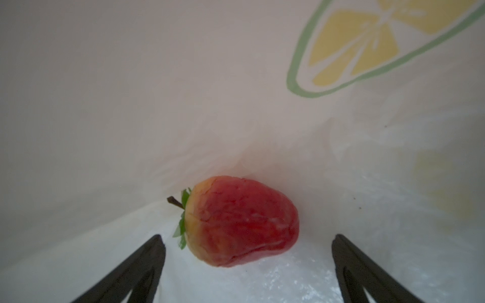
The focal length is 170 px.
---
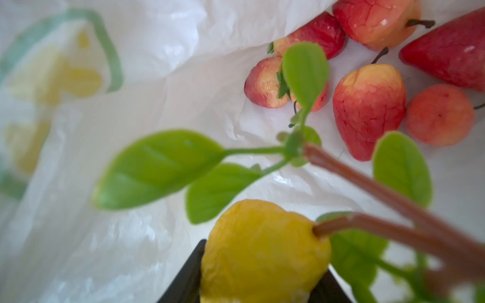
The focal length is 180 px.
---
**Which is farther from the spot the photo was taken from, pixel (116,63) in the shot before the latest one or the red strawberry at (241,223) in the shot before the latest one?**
Pixel (116,63) in the shot before the latest one is the more distant one.

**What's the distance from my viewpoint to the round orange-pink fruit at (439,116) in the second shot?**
About 12 cm from the camera.

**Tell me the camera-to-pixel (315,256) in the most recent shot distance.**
7 cm.

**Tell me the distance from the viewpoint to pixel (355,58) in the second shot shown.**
The depth is 18 cm.

